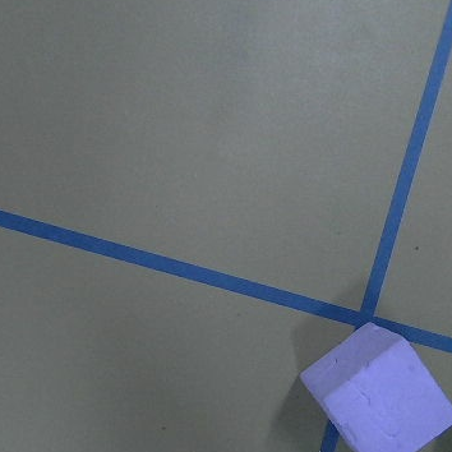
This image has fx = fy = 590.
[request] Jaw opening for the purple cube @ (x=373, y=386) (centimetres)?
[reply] 6.2cm
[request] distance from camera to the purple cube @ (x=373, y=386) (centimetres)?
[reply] 33.8cm
